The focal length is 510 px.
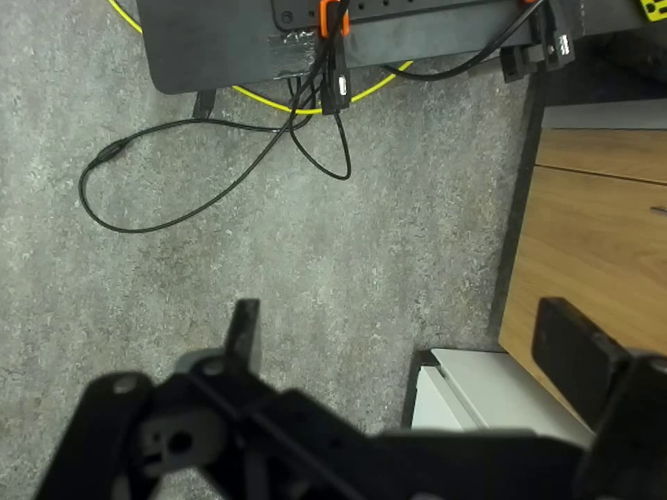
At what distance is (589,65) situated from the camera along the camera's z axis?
1043 mm

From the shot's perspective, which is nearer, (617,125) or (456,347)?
(617,125)

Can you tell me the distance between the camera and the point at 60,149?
1.257 meters

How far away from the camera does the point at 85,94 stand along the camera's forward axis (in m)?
1.232

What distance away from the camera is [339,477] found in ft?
0.253

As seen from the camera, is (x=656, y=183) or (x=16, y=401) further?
(x=16, y=401)

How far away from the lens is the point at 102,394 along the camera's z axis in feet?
0.332

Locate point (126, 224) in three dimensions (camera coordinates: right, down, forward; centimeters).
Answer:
(-55.0, -6.8, 131.8)

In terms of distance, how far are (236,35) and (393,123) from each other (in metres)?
0.726

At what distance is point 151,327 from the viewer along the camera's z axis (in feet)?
4.585

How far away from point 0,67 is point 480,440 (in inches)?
57.89

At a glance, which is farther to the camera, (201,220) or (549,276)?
(201,220)

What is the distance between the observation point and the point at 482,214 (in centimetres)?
140.6

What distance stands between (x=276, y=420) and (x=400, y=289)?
1.371m

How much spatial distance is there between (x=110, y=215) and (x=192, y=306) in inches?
12.99

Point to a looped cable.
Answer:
(112, 148)

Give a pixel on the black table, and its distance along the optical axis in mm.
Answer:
[212, 42], 649 mm

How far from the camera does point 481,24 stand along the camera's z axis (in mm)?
665

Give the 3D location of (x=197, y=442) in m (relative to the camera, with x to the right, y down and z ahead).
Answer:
(-0.031, 0.044, 0.114)
